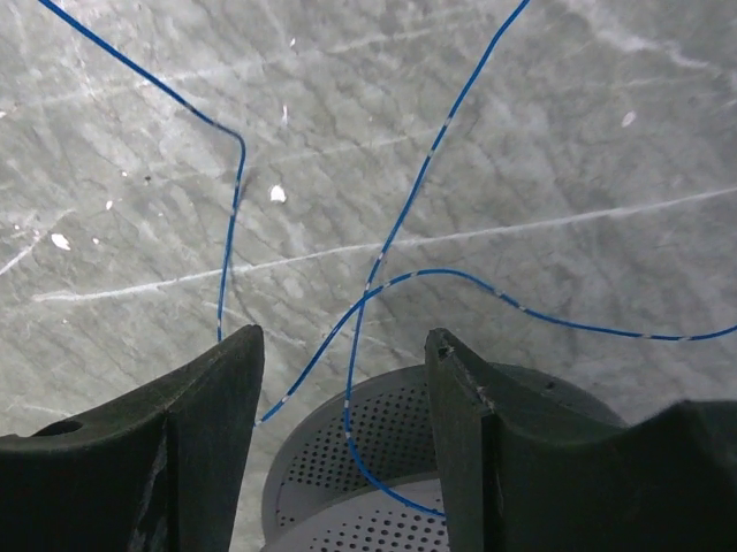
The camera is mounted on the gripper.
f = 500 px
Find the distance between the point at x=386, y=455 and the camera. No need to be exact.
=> approximately 181 mm
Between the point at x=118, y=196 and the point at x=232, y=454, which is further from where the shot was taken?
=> the point at x=118, y=196
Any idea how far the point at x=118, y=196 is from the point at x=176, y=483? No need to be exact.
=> approximately 154 mm
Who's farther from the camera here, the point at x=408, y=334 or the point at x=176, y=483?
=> the point at x=408, y=334
